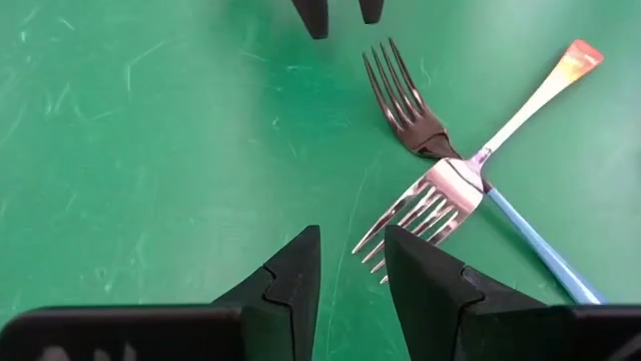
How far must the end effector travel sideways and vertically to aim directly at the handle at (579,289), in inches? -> right 4.1 in and down 1.5 in
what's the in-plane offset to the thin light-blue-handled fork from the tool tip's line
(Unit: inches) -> right 1.5 in and up 1.0 in
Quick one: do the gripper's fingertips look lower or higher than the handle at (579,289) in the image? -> higher
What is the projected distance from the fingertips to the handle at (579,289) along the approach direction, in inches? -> 0.9 in
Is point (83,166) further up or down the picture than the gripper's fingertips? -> up
